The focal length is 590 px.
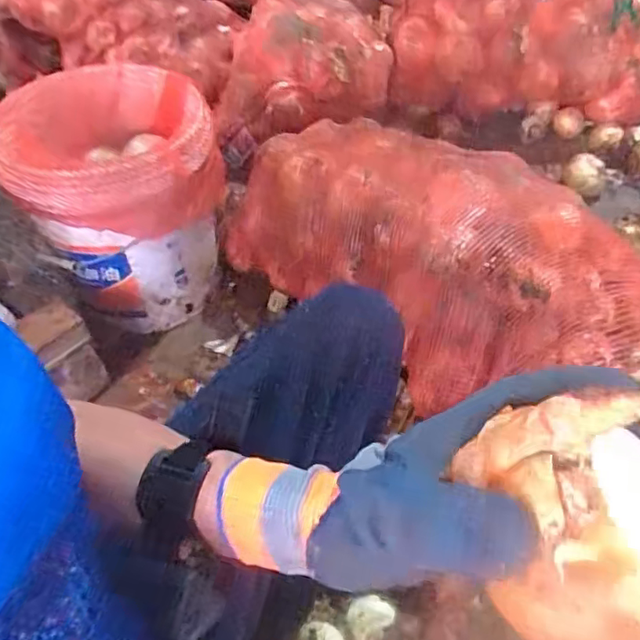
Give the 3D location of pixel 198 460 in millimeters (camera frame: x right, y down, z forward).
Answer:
(-64, 75, 318)

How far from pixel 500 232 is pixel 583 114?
807 millimetres

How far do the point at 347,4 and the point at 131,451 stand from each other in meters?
1.204

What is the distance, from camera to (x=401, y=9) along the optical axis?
1.302m

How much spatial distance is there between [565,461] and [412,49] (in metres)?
1.250

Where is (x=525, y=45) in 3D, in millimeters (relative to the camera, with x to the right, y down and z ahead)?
(401, -538, 1129)

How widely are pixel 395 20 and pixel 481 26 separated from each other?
0.219m

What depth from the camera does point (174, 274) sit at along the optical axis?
3.024 ft

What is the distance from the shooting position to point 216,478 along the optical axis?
30.8 cm

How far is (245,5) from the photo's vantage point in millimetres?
1318

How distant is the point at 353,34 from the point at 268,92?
25.4cm

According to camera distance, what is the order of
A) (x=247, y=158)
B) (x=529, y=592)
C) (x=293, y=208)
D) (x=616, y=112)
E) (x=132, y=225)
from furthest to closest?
(x=616, y=112)
(x=247, y=158)
(x=293, y=208)
(x=132, y=225)
(x=529, y=592)

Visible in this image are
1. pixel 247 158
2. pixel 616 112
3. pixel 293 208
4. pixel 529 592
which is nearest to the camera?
pixel 529 592

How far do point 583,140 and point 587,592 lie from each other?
1367mm

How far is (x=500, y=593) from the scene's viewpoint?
0.687ft

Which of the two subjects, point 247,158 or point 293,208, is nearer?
point 293,208

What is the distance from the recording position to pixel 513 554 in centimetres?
20.3

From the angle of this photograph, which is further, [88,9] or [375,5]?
[375,5]

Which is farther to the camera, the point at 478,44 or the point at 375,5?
the point at 375,5

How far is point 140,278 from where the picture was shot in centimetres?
89.1

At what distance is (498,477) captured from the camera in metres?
0.215

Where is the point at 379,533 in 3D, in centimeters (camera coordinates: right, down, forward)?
(2.4, 8.6, 23.8)

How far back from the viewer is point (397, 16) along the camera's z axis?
131.2 centimetres
